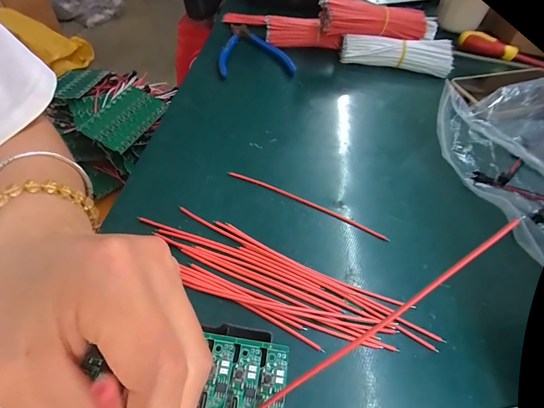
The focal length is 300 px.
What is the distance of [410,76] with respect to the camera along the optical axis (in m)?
0.419

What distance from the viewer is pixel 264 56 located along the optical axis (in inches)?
16.65

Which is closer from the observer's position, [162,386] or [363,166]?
[162,386]

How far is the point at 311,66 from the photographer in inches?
16.48

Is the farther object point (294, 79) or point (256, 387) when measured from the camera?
point (294, 79)

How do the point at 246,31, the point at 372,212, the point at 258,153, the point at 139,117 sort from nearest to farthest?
1. the point at 372,212
2. the point at 258,153
3. the point at 246,31
4. the point at 139,117

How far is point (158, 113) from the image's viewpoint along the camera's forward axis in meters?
0.573

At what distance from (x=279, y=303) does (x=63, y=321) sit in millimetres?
130

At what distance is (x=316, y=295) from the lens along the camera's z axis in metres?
0.206

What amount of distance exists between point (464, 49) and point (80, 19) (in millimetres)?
2728

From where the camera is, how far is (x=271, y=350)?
16.1 cm

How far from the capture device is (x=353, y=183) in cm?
27.5

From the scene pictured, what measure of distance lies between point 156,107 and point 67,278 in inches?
21.59

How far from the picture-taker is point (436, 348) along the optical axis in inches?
7.54

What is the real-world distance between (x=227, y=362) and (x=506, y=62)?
56.5cm

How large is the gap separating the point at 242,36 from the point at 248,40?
0.038ft

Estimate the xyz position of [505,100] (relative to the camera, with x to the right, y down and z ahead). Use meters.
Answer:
(0.236, -0.105, 0.307)

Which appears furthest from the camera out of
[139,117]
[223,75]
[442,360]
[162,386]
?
[139,117]

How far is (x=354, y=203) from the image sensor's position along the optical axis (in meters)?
0.263

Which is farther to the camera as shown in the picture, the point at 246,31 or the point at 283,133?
the point at 246,31

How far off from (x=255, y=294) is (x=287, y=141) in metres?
0.170

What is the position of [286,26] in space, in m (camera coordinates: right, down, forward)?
(0.020, -0.248, 0.423)

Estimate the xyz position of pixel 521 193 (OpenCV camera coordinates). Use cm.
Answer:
(23.3, -1.0, 28.3)
